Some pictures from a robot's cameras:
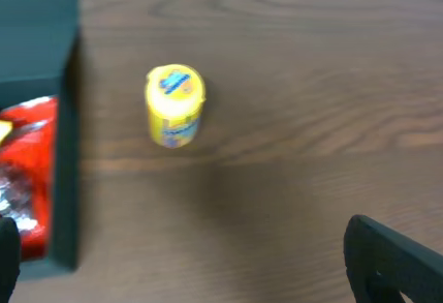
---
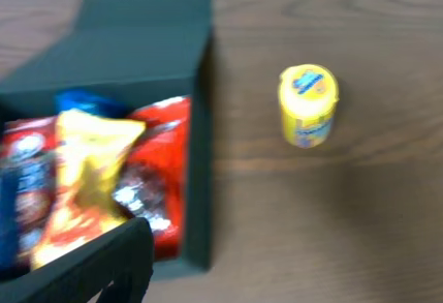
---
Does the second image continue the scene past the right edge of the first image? no
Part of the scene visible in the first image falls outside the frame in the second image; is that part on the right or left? right
